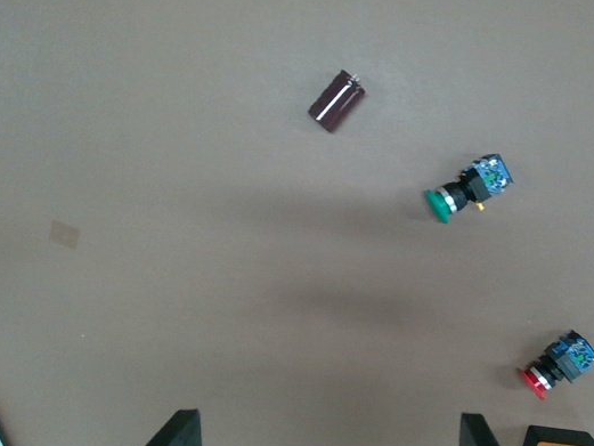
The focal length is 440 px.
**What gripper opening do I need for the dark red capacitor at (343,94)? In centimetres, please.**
2.8 cm

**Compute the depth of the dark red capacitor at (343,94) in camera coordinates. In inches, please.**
16.0 in

